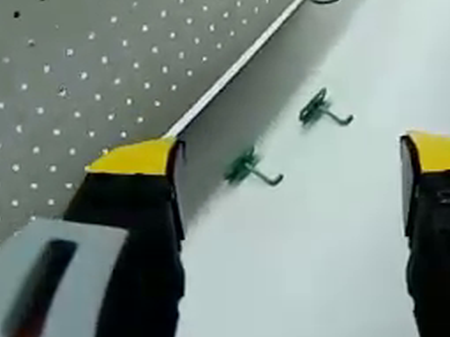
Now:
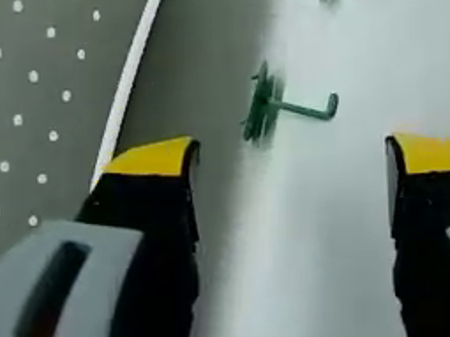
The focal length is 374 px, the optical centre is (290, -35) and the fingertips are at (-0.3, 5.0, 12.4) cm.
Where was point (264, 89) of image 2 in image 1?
[247, 157]
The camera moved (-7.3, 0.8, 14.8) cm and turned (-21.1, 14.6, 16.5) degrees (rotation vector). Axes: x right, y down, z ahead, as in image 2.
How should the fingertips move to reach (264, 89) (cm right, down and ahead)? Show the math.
Same point in image 1: (247, 157)
Lens distortion: too large to triangulate
Estimated depth ≈ 18.9 cm
Right of the camera ≈ -1.4 cm
Down from the camera ≈ 6.5 cm
From the fingertips = (right, down, depth) - fingertips = (-1.4, 6.5, 18.9) - (-0.3, 5.0, 12.4) = (-1.1, 1.5, 6.5) cm
Would the fingertips close on that exact spot? no
